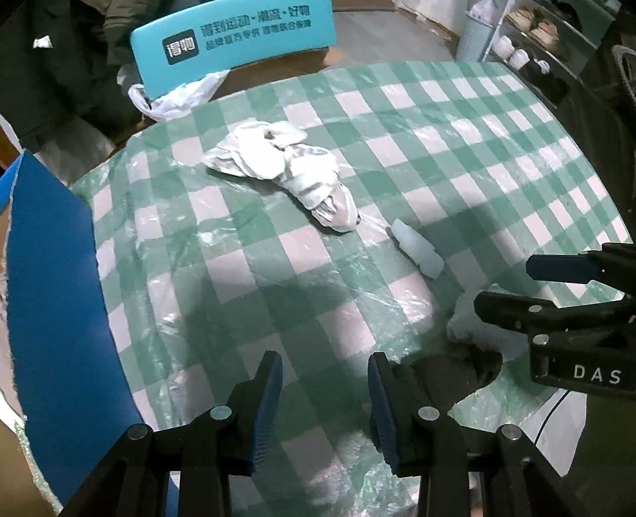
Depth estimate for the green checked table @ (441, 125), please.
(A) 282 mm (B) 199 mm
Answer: (A)
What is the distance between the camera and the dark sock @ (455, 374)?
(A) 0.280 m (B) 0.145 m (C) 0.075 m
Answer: (B)
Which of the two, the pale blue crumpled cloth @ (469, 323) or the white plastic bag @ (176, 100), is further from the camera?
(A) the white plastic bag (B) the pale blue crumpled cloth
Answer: (A)
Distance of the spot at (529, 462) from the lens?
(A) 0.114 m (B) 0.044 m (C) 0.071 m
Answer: (B)
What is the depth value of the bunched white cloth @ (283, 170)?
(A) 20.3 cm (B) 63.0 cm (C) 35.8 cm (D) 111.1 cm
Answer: (A)
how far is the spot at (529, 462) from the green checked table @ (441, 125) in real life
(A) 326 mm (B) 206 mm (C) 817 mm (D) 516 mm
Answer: (A)
